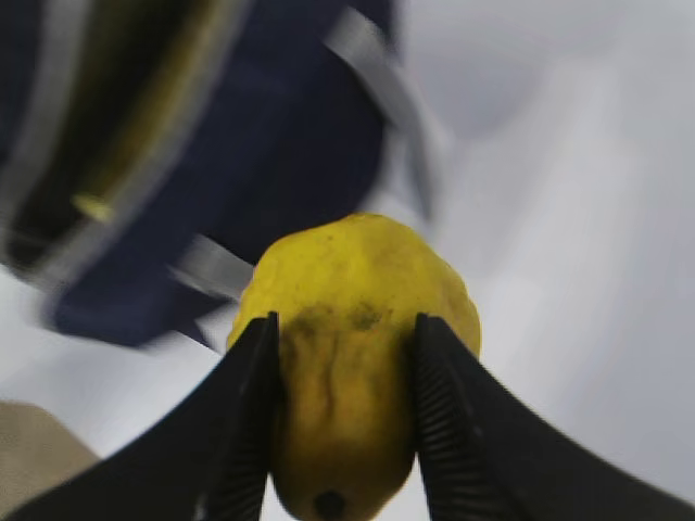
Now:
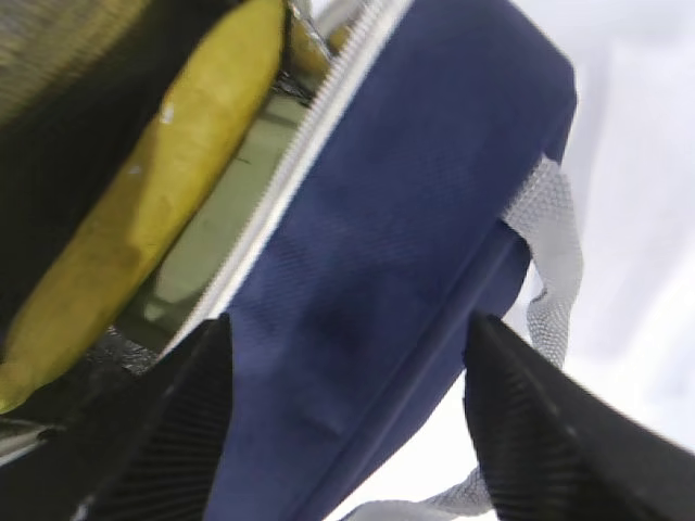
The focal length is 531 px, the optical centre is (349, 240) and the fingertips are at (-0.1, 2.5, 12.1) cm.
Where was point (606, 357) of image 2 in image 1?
[524, 278]
